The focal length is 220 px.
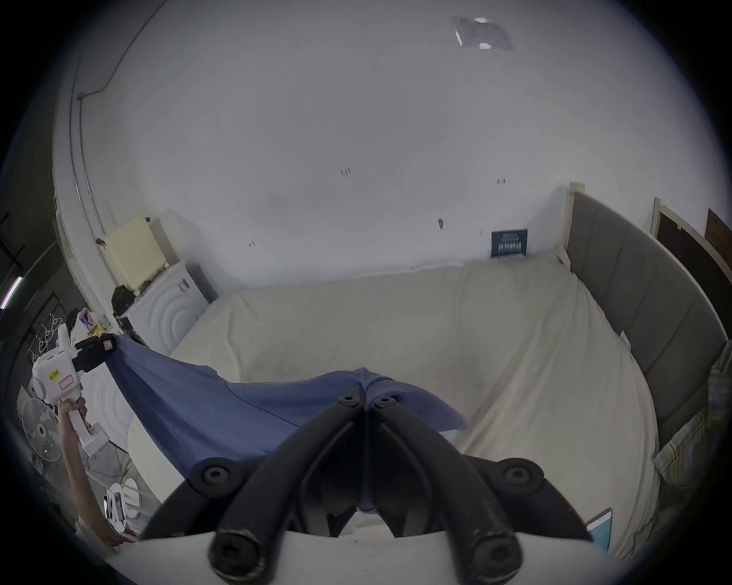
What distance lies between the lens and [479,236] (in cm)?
82.6

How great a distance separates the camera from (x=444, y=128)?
60.4 centimetres

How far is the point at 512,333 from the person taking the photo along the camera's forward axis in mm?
510

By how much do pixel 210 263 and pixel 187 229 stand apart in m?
0.307

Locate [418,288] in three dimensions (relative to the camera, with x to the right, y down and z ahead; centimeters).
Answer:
(20.0, -1.7, 80.3)

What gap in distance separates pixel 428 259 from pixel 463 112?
0.640 meters

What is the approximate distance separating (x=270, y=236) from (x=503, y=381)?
3.735ft

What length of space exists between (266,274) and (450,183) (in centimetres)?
107.8

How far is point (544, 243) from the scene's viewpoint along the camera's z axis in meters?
0.752

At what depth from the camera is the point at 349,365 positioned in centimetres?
59.7

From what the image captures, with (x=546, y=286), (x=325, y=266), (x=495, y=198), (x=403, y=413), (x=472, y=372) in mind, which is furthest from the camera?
(x=325, y=266)

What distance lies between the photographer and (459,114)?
0.553 meters

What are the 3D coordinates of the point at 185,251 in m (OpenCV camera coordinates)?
(-1.353, -0.308, 1.246)

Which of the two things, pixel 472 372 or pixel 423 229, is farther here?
pixel 423 229

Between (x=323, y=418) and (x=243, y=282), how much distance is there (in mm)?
1455

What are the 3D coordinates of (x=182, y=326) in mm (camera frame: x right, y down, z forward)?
(-1204, 221, 1080)

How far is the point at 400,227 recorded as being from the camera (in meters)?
0.882

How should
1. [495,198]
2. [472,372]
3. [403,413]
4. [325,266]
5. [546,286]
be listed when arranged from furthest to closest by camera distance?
[325,266], [495,198], [546,286], [472,372], [403,413]

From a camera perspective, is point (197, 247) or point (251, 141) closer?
point (251, 141)

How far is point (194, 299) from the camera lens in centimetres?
120.3

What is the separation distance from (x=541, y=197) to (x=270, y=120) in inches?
46.52

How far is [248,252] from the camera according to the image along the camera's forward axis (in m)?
1.128

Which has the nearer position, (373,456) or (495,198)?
(373,456)
